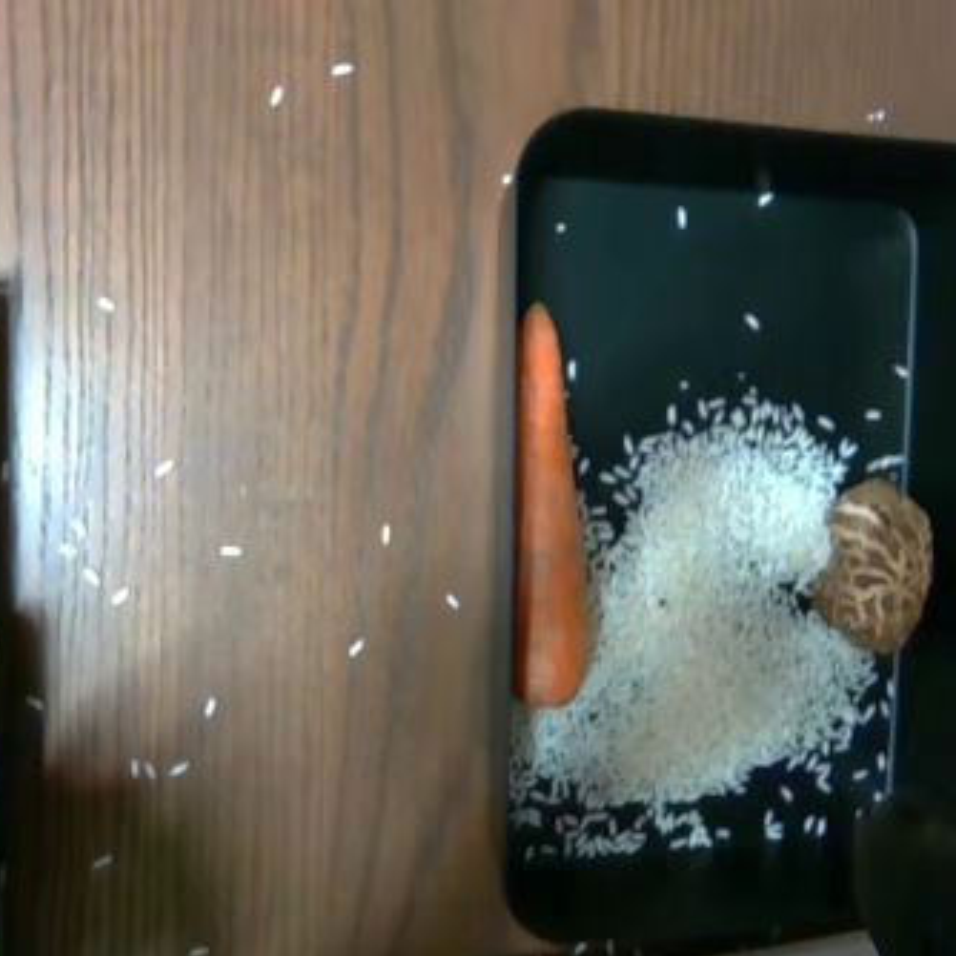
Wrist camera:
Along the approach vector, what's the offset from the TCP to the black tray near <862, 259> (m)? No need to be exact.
0.29 m

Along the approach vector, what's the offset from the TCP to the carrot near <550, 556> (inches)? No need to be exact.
8 in

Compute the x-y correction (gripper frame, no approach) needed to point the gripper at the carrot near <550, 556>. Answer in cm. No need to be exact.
4 cm to the right and 8 cm down

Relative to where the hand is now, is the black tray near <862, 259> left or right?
right

